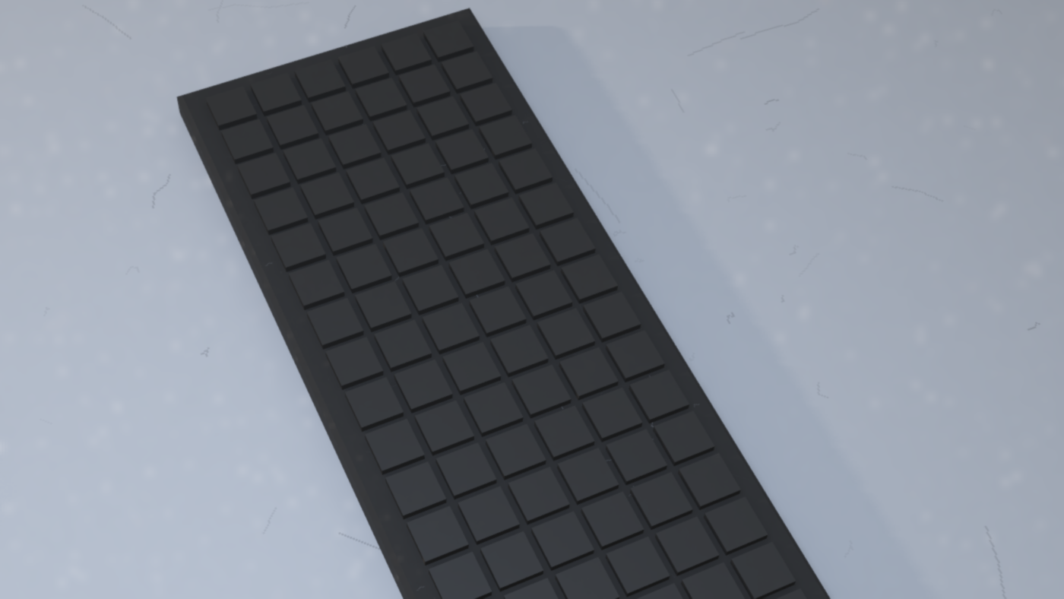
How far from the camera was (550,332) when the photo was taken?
24.71 inches

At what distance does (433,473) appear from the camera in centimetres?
59.1

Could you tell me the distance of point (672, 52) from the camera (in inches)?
28.92

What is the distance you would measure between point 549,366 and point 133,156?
0.653 ft

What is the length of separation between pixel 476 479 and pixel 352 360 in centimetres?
6.6

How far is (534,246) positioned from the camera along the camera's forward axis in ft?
2.133

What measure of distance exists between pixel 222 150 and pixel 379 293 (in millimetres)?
95

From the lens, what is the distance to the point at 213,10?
0.737m

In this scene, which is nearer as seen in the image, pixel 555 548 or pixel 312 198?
pixel 555 548

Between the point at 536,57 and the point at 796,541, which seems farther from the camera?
the point at 536,57

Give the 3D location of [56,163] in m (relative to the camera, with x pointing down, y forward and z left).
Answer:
(-0.055, 0.685, 0.191)

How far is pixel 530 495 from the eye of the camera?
588 mm

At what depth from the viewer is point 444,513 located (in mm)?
583

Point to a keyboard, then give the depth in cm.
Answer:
[479,334], 62.9 cm

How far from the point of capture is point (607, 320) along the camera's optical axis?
2.073 feet

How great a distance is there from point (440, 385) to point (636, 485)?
79 millimetres

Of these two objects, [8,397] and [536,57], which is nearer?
[8,397]

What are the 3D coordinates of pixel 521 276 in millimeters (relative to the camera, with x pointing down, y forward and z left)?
(-9, 643, 4)
